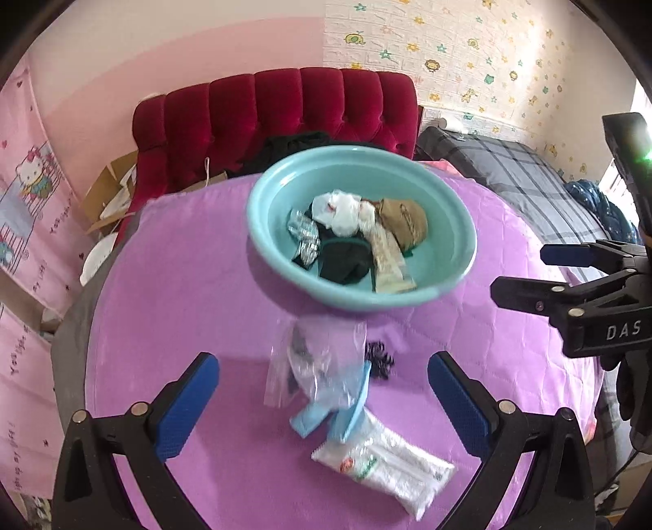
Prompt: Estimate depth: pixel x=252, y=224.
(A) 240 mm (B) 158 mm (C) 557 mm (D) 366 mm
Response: A

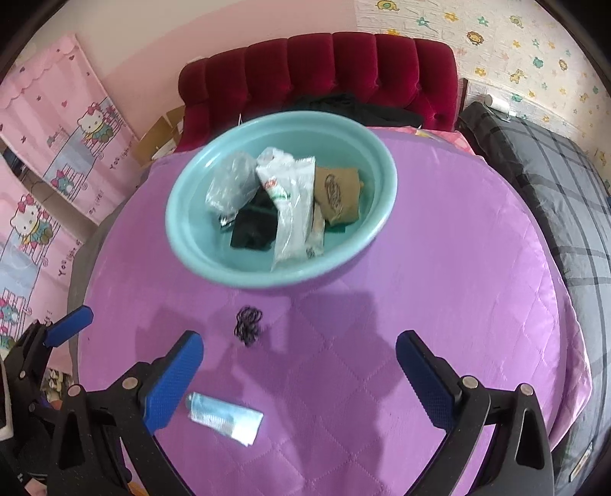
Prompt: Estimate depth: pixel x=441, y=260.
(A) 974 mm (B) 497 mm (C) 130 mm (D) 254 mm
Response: D

